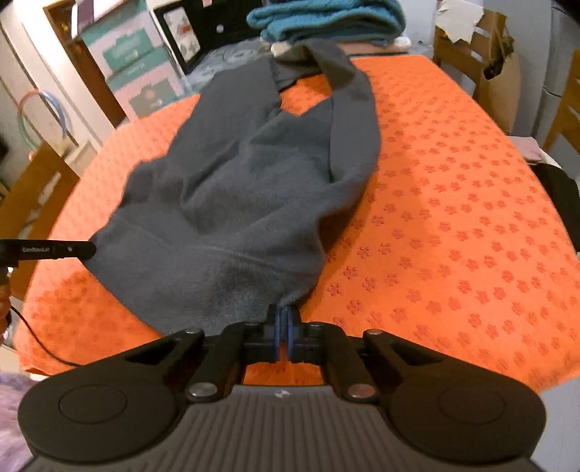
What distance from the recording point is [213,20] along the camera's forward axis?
0.733 m

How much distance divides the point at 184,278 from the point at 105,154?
1.722ft

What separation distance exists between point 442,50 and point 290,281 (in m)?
1.273

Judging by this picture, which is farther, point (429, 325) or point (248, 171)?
point (248, 171)

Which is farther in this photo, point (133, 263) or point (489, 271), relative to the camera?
point (133, 263)

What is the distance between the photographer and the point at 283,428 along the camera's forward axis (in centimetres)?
4.4

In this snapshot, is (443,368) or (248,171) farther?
(248,171)

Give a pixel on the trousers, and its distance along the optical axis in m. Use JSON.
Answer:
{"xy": [247, 174], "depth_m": 0.215}

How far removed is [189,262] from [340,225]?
0.431 ft

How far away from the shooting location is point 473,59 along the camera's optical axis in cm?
63.1

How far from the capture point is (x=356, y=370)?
0.210 ft

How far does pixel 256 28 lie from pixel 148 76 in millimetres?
274

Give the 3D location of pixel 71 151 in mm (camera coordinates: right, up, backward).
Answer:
(-2332, 1048, -2181)

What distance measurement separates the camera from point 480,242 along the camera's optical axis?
7.44 inches

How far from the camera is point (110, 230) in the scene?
0.265m

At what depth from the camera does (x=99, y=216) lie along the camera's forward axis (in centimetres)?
35.9

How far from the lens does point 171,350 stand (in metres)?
0.077

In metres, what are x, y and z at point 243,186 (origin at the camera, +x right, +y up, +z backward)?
(-0.030, 0.047, -0.209)
